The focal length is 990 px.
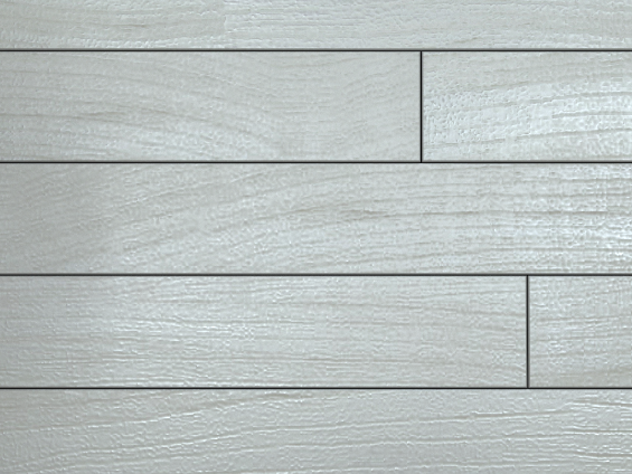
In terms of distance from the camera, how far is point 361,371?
1.14m

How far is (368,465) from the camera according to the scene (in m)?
1.13

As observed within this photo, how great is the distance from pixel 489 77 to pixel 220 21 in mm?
320

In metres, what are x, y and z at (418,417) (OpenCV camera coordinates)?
(0.12, 0.21, 1.13)

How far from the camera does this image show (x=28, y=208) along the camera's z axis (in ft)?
3.84

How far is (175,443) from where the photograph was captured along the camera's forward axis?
1.15 meters

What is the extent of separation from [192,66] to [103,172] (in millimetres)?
161

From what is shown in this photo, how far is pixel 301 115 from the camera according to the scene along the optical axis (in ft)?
3.81

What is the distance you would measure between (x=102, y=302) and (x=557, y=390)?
536mm

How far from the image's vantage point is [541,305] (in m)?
1.13

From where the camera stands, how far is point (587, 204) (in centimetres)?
114

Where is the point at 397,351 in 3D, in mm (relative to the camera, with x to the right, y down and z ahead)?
(94, 132, 1136)

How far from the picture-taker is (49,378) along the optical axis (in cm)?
116

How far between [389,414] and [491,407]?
118mm

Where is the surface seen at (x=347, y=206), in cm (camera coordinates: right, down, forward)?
(4, -4, 115)

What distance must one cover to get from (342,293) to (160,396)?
0.79 ft

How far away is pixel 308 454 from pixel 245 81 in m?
0.44

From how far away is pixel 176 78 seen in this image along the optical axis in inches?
46.1
